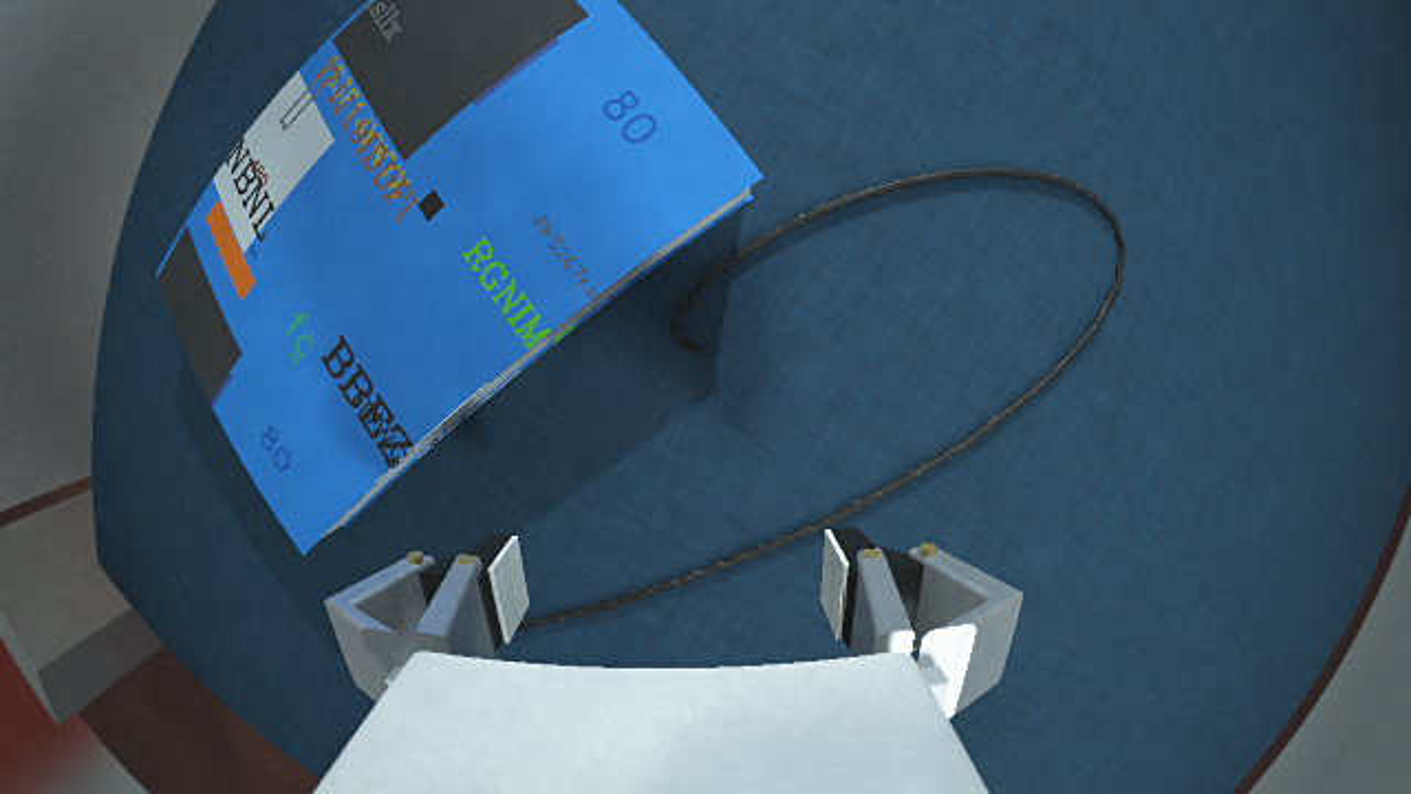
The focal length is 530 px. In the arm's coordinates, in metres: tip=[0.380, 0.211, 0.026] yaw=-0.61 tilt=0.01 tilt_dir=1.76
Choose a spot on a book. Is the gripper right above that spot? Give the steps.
Book: at (431, 230)
Spot straight below the gripper: (678, 505)
Offset right in the picture: about -0.074 m
Offset up in the picture: about 0.102 m
Picture right, in the arm's axes = (cos(yaw), sin(yaw)) = (cos(-0.61), sin(-0.61)) = (0.820, -0.573)
Picture up, in the arm's axes = (-sin(yaw), cos(yaw)) = (0.573, 0.820)
Move = offset right * picture right + offset up * picture up = -0.074 * (0.820, -0.573) + 0.102 * (0.573, 0.820) = (-0.002, 0.126) m
Target = tip + move = (0.380, 0.211) + (-0.002, 0.126) = (0.378, 0.337) m
Length of the move = sqrt((-0.002)^2 + 0.126^2) = 0.126 m
Lined up (within 0.02 m)? 0.126 >= 0.02, so no
